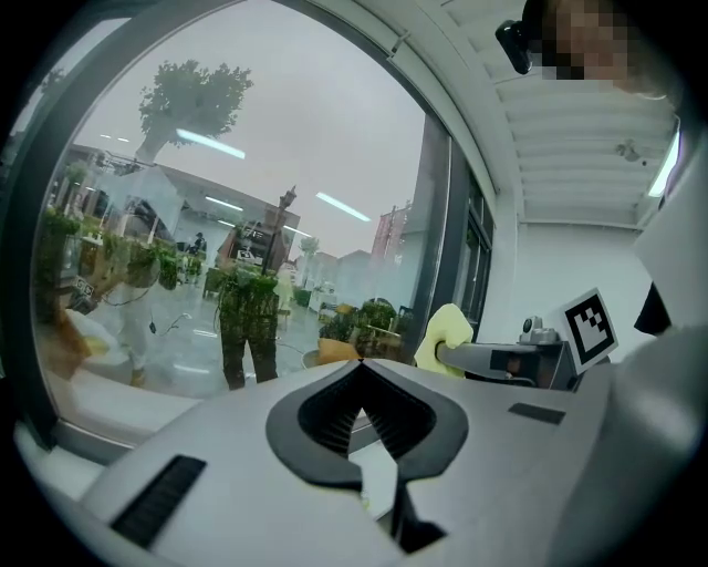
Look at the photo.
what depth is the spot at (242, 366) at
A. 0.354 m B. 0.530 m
B
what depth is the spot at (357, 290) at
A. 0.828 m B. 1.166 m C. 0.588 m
A
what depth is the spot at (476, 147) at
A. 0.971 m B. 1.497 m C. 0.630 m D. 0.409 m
A
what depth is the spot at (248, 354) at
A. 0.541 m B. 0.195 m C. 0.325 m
A
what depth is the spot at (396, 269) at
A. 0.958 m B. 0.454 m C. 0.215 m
A
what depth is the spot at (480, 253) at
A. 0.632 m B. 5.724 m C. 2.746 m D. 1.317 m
D
